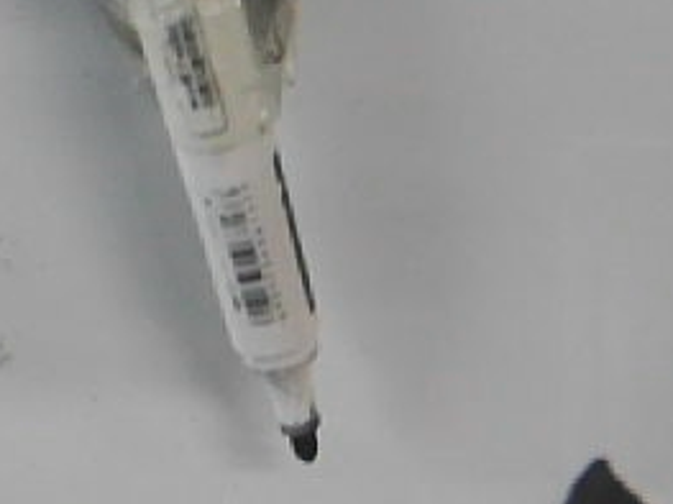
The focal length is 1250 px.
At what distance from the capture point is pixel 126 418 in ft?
0.732

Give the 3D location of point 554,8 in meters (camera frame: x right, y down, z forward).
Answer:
(0.034, -0.038, 0.205)

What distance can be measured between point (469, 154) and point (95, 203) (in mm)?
63

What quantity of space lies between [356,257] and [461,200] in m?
0.020

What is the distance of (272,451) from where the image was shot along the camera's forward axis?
0.758ft

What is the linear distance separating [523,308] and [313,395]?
0.140 feet

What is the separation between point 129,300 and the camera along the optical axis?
214 mm

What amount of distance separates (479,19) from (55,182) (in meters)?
0.073

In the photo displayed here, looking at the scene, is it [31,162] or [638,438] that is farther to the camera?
[638,438]

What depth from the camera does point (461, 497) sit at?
0.242 meters

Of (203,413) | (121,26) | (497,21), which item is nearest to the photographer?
(121,26)

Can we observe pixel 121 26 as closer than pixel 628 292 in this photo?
Yes

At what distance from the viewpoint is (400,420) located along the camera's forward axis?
0.763 ft

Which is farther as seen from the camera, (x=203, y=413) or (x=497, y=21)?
(x=203, y=413)

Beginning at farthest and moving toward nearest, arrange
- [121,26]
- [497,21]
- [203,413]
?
[203,413] → [497,21] → [121,26]

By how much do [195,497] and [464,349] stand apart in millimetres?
57

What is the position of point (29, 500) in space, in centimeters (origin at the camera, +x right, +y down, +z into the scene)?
(-5.7, 4.6, 22.7)

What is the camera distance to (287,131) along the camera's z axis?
20.6 cm

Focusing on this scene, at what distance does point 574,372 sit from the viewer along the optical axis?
0.234m

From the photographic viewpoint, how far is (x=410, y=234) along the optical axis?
21.7 cm

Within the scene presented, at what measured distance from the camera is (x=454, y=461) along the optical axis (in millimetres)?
238

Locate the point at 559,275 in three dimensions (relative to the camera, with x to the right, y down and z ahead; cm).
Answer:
(3.9, 0.4, 22.5)
